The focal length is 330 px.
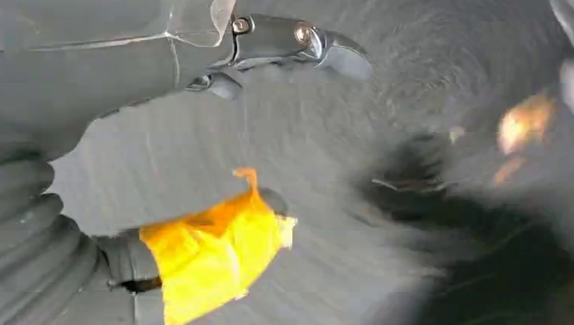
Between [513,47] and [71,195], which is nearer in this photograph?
[513,47]

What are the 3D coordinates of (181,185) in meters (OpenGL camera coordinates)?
(-0.254, -0.055, -0.788)

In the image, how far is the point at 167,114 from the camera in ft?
2.452

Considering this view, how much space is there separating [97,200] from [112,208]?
0.043 m

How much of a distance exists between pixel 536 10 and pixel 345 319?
0.753m

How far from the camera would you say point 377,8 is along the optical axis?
61.1cm

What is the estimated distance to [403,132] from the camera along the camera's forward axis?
669mm

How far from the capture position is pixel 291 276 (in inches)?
31.71

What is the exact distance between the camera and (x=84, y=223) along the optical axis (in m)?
0.857

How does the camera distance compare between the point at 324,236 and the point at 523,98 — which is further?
the point at 324,236

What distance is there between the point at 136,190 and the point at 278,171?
0.362 metres

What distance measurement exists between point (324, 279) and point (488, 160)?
1.466ft

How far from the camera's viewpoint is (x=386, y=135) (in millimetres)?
676

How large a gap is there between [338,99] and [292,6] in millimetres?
203

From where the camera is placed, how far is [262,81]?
0.691m

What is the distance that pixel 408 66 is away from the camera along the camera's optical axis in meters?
0.629

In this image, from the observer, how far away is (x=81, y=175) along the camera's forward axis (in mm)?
824

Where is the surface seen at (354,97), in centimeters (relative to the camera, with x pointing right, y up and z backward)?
(13.7, 13.1, -66.6)

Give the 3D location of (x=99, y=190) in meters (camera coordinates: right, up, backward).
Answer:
(-0.476, -0.070, -0.827)

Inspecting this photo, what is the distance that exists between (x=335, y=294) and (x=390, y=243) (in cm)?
18.8
